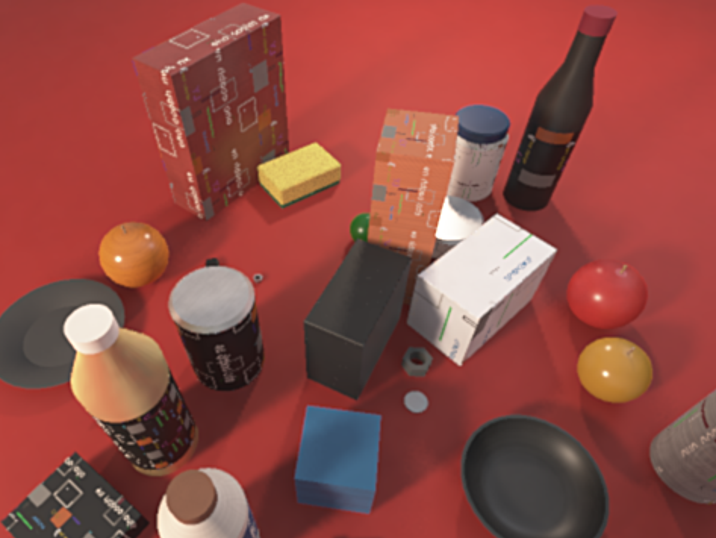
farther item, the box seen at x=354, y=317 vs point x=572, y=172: Point x=572, y=172.
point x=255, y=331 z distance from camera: 44.5 cm.
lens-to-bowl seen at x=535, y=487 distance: 43.7 cm.
